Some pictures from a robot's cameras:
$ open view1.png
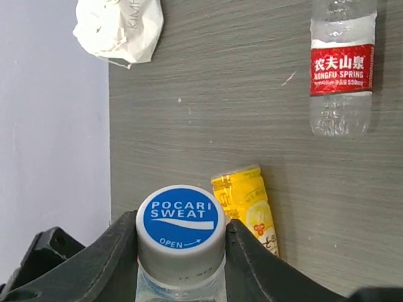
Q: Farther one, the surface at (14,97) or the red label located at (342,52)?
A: the surface at (14,97)
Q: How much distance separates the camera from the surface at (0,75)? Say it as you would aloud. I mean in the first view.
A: seventy-three centimetres
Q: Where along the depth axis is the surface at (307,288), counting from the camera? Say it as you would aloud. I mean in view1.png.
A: eight centimetres
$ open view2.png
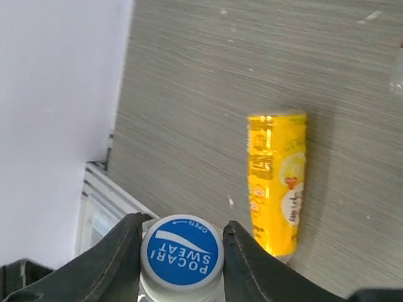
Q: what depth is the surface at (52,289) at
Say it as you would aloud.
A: eight centimetres
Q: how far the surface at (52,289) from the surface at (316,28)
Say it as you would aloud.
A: forty-six centimetres
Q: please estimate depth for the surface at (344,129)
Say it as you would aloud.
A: forty-five centimetres
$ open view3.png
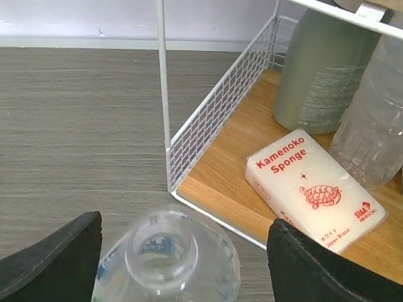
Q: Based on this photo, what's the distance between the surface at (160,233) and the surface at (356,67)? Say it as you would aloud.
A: twenty-four centimetres
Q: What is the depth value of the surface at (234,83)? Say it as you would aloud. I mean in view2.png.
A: fifty-six centimetres
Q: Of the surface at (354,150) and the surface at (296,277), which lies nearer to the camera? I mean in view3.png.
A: the surface at (296,277)
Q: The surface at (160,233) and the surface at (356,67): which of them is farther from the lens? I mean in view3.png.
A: the surface at (356,67)
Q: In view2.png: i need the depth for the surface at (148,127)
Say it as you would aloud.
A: seventy centimetres
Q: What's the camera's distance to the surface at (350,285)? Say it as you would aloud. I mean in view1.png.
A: forty-six centimetres
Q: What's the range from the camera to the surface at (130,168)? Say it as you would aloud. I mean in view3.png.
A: forty centimetres
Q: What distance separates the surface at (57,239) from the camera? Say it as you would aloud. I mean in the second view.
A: eighty-eight centimetres
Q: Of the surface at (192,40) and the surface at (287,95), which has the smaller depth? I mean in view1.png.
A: the surface at (287,95)
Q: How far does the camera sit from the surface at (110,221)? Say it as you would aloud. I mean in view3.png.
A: thirty-six centimetres
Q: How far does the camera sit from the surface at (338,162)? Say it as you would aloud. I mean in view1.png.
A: forty-six centimetres
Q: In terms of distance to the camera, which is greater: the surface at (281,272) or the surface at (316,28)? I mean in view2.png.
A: the surface at (316,28)
